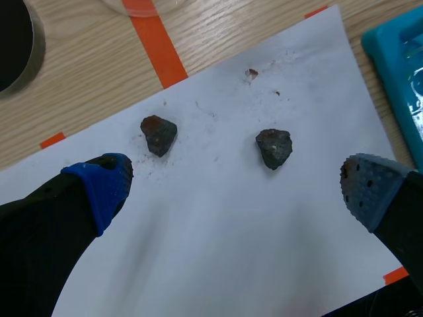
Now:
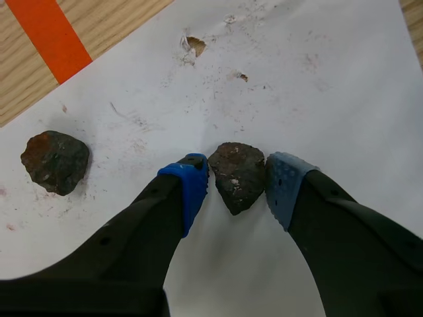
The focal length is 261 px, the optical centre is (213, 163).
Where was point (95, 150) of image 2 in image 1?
[180, 131]
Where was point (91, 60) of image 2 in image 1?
[187, 76]
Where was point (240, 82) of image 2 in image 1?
[275, 95]
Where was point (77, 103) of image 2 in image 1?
[174, 100]
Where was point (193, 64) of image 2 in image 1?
[249, 83]
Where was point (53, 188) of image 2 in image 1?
[157, 149]
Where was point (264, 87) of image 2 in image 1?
[288, 99]
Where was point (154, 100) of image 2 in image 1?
[224, 102]
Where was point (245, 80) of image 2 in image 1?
[278, 94]
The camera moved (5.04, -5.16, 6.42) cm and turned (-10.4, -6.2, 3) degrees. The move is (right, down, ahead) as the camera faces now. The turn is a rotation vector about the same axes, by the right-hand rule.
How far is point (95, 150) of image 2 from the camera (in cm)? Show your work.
Same point in image 1: (180, 131)
Lens distortion: small
With the camera's turn undone = (180, 131) rotated by (10.4, 6.2, -3) degrees = (205, 83)
Parallax in x = 205 − 95 = 110 px
Pixels from centre = 205 − 213 = -8 px
Depth = (focal length × move right − pixels from centre × move ahead) ÷ parallax = (261 × 5.04 − (-8) × 6.42) ÷ 110 = (1315.44 − (-51.36)) ÷ 110 = 1366.8 ÷ 110 = 12.4 cm
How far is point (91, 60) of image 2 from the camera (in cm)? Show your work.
Same point in image 1: (187, 76)
Lens distortion: small
With the camera's turn undone = (187, 76) rotated by (10.4, 6.2, -3) degrees = (208, 21)
Parallax in x = 208 − 91 = 117 px
Pixels from centre = 208 − 213 = -5 px
Depth = (focal length × move right − pixels from centre × move ahead) ÷ parallax = (261 × 5.04 − (-5) × 6.42) ÷ 117 = (1315.44 − (-32.1)) ÷ 117 = 1347.54 ÷ 117 = 11.5 cm
